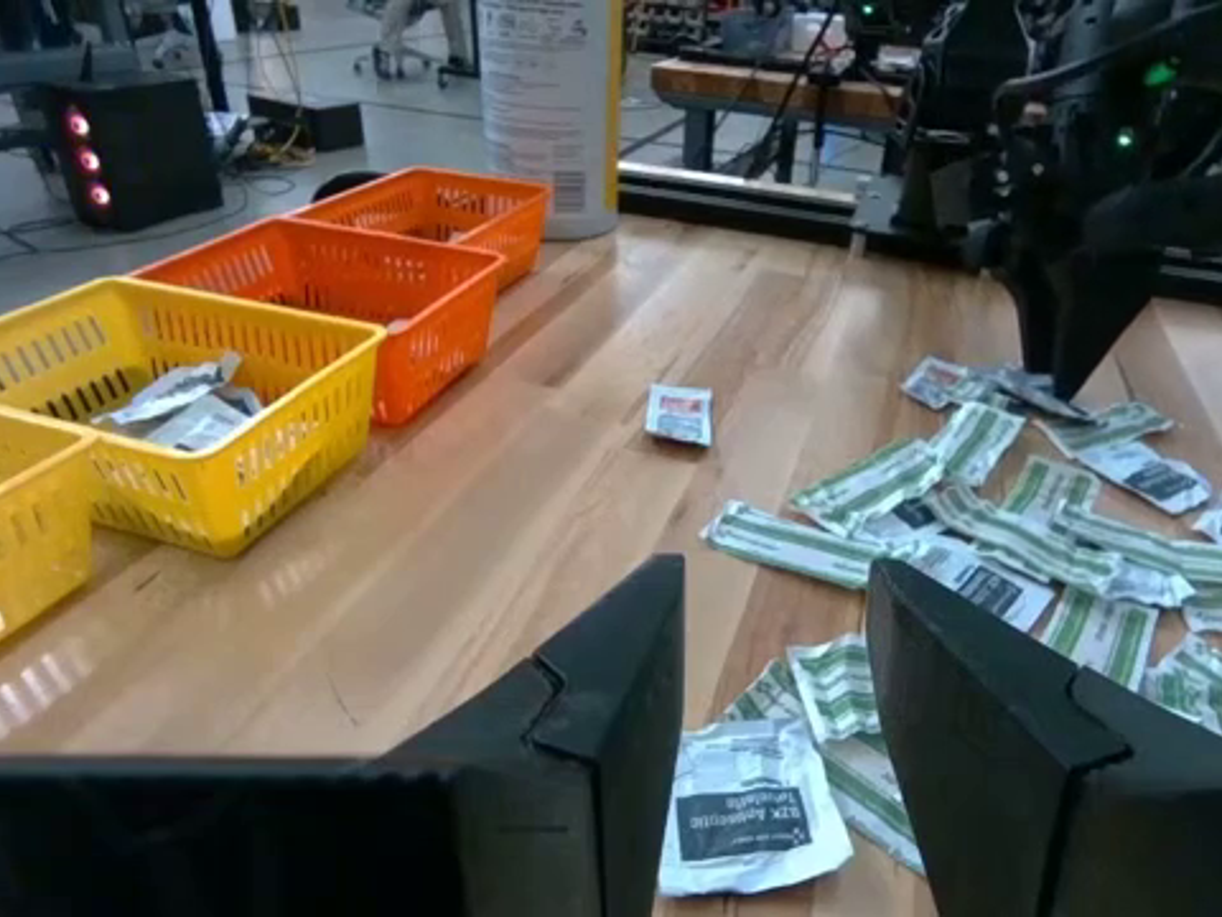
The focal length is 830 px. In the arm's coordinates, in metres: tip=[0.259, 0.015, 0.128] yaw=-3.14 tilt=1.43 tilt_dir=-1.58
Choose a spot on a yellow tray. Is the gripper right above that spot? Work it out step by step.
Yellow tray: pixel (59, 360)
Where the gripper would land: below the picture
Offset right in the picture ≈ -0.295 m
Offset up in the picture ≈ 0.256 m
Picture right, in the arm's axes = (cos(yaw), sin(yaw)) = (cos(-3.14), sin(-3.14)) = (-1.000, -0.002)
Picture up, in the arm's axes = (-sin(yaw), cos(yaw)) = (0.002, -1.000)
Move = offset right * picture right + offset up * picture up = -0.295 * (-1.000, -0.002) + 0.256 * (0.002, -1.000) = (0.296, -0.255) m
New position = tip + move = (0.259, 0.015) + (0.296, -0.255) = (0.555, -0.240) m
Distance to move = sqrt(0.296^2 + (-0.255)^2) = 0.391 m
Lined up (within 0.02 m)? 0.391 >= 0.02, so no
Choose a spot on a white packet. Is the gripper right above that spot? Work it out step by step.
White packet: pixel (757, 836)
Where the gripper would land: below the picture
Offset right in the picture ≈ 0.016 m
Offset up in the picture ≈ 0.066 m
Picture right, in the arm's axes = (cos(yaw), sin(yaw)) = (cos(-3.14), sin(-3.14)) = (-1.000, -0.002)
Picture up, in the arm's axes = (-sin(yaw), cos(yaw)) = (0.002, -1.000)
Move = offset right * picture right + offset up * picture up = 0.016 * (-1.000, -0.002) + 0.066 * (0.002, -1.000) = (-0.016, -0.066) m
New position = tip + move = (0.259, 0.015) + (-0.016, -0.066) = (0.243, -0.051) m
Distance to move = sqrt((-0.016)^2 + (-0.066)^2) = 0.068 m
Lined up (within 0.02 m)? 0.068 >= 0.02, so no
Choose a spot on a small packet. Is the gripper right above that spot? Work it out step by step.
Small packet: pixel (1129, 462)
Where the gripper would land: below the picture
Offset right in the picture ≈ 0.218 m
Offset up in the picture ≈ 0.289 m
Picture right, in the arm's axes = (cos(yaw), sin(yaw)) = (cos(-3.14), sin(-3.14)) = (-1.000, -0.002)
Picture up, in the arm's axes = (-sin(yaw), cos(yaw)) = (0.002, -1.000)
Move = offset right * picture right + offset up * picture up = 0.218 * (-1.000, -0.002) + 0.289 * (0.002, -1.000) = (-0.217, -0.289) m
New position = tip + move = (0.259, 0.015) + (-0.217, -0.289) = (0.042, -0.274) m
Distance to move = sqrt((-0.217)^2 + (-0.289)^2) = 0.361 m
Lined up (within 0.02 m)? 0.361 >= 0.02, so no
